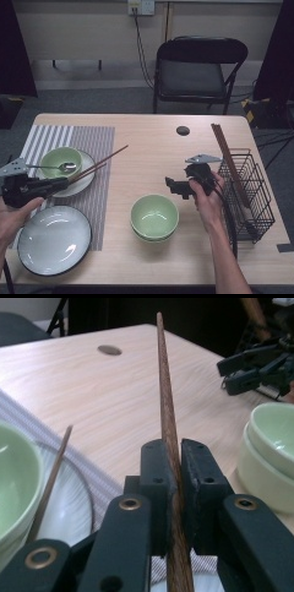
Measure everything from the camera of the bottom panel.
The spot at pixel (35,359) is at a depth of forty-four centimetres.
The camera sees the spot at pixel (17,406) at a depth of thirty-four centimetres.
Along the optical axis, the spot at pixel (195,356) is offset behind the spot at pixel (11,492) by forty-one centimetres.
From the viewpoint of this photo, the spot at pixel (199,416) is forty-two centimetres away.
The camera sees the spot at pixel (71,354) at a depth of forty-eight centimetres.
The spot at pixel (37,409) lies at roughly thirty-four centimetres from the camera.
